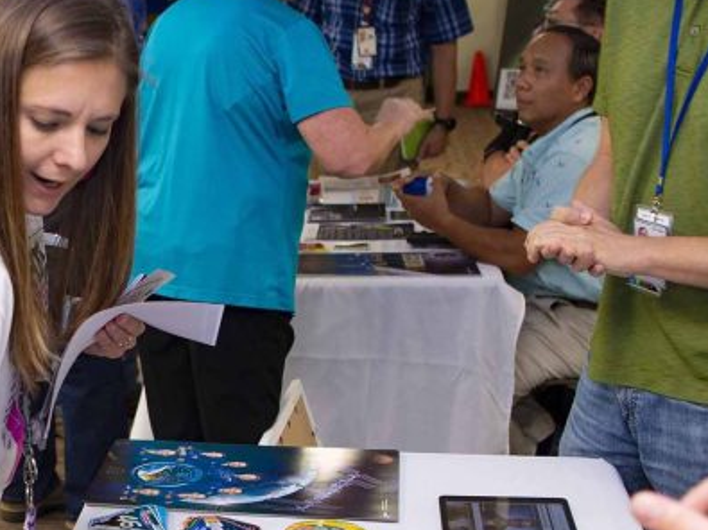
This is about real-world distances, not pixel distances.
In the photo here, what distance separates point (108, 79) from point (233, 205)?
1144 mm

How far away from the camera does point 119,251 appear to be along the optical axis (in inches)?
66.8

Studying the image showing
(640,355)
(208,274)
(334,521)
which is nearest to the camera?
(334,521)

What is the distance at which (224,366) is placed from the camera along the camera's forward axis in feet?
8.62

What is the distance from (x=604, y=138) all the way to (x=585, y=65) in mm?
1263

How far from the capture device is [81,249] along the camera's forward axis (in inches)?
66.2

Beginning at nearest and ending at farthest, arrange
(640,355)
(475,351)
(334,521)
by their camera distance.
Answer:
(334,521), (640,355), (475,351)

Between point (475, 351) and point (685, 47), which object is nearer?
point (685, 47)

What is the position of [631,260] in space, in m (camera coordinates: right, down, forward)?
(0.37, -0.01, 1.78)

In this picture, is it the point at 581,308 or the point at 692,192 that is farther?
the point at 581,308

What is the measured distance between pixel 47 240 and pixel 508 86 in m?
3.01

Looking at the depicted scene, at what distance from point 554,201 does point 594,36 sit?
481 mm

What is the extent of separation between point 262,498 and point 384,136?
1.16 metres

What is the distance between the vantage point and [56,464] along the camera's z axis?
12.3 feet

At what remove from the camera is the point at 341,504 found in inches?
66.0

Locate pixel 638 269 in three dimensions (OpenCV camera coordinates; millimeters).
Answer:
(380, 5, 1785)

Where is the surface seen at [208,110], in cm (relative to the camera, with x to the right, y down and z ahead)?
(-29, -31, 253)

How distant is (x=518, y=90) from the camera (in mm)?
3377

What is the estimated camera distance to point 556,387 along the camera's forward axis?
3372 millimetres

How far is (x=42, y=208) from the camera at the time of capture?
147 centimetres

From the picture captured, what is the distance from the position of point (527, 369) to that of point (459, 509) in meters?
1.65

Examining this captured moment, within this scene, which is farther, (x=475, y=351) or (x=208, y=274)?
(x=475, y=351)

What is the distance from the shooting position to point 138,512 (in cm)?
162
